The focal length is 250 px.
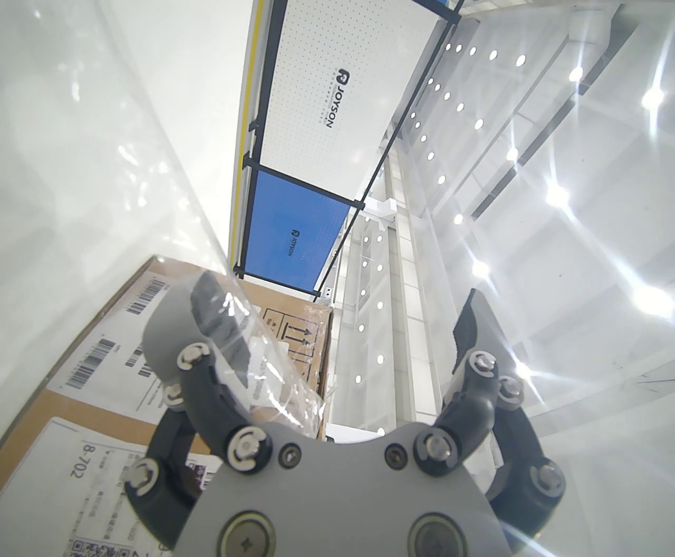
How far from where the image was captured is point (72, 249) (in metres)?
0.131

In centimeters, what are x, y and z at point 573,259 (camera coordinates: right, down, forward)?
(383.1, -31.5, 404.2)

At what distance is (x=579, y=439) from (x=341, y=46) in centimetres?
516.3

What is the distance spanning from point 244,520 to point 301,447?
0.70 inches

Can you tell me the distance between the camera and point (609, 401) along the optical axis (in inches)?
117.97

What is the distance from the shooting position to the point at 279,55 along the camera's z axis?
164.8 cm

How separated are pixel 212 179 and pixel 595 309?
515.0 centimetres

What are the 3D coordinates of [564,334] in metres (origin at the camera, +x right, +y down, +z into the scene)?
(3.499, 0.888, 3.850)

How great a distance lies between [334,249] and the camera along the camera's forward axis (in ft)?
9.312

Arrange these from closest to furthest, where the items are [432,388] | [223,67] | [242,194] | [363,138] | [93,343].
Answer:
[93,343], [223,67], [363,138], [242,194], [432,388]

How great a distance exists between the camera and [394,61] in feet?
5.345

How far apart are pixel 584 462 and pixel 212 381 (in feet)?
16.162

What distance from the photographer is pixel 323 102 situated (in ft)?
5.993

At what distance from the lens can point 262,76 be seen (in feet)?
5.703

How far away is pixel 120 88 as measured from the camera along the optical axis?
123 mm

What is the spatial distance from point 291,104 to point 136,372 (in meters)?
2.201

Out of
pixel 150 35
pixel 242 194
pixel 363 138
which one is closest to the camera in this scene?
pixel 150 35

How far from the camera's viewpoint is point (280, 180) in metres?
2.276

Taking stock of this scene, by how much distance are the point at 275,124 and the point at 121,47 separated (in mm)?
2200

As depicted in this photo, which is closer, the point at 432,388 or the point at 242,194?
the point at 242,194

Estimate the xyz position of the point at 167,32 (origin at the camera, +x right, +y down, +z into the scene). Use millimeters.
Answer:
(-105, -146, 135)

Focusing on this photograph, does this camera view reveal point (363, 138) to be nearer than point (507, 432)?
No

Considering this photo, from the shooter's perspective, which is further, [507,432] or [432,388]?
[432,388]
